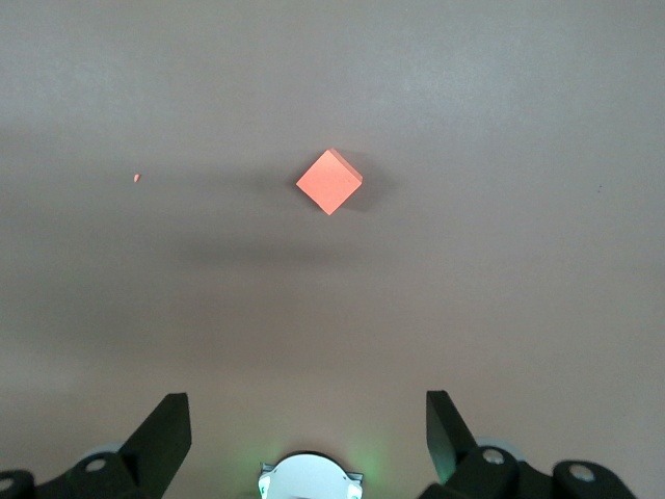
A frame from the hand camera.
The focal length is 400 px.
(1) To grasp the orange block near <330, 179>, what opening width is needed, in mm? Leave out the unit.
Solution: 60
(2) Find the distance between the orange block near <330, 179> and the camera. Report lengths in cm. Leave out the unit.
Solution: 50.6
